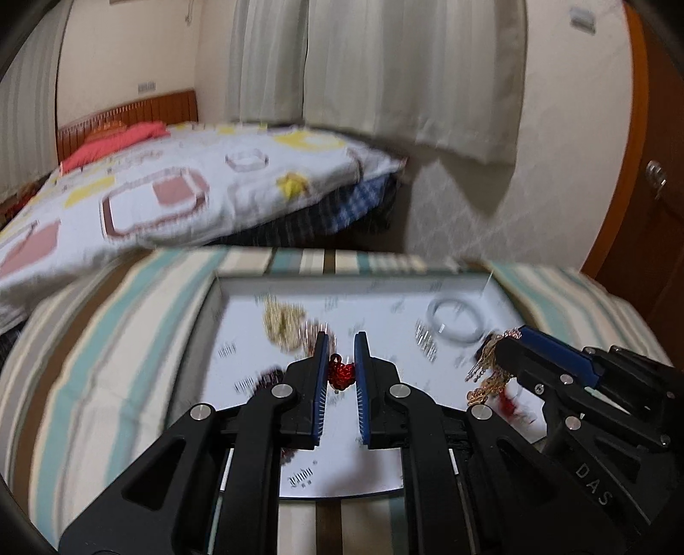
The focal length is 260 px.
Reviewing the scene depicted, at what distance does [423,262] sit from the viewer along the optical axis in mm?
400

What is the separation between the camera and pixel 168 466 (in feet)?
0.146

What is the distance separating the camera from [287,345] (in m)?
0.230

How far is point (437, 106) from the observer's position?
650 mm

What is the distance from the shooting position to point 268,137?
830 millimetres

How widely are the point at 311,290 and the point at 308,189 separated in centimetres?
42.5

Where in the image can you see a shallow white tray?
(342, 284)

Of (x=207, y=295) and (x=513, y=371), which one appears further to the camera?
(x=207, y=295)

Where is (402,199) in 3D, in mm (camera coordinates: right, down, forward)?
(228, -290, 953)

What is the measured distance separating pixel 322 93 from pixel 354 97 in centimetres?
19.5

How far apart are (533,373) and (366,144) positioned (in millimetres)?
943

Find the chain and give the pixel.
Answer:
(491,364)

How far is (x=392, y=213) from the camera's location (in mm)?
1009

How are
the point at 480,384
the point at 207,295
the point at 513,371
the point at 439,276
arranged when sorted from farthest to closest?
1. the point at 439,276
2. the point at 207,295
3. the point at 480,384
4. the point at 513,371

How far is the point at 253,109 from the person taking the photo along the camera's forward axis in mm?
1084

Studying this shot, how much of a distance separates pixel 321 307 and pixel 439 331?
12.7cm

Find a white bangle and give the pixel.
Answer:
[433,317]

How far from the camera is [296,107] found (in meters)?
1.013

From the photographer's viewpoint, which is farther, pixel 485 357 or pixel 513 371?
pixel 485 357

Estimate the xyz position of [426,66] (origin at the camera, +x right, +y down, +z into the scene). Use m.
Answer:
(0.258, -0.641, 0.588)

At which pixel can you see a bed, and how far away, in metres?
[171, 184], 0.492 metres
